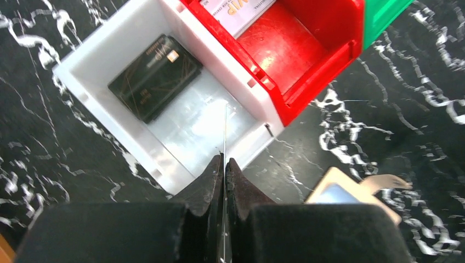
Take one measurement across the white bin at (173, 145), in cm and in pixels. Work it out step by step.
Physical size ≈ 18.0 cm
Edge pixels: (104, 24), (241, 167)
Size in the image = √((241 - 104)² + (167 - 24)²) = 198 px
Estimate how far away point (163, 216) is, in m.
0.032
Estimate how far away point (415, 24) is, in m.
0.292
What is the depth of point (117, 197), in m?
0.273
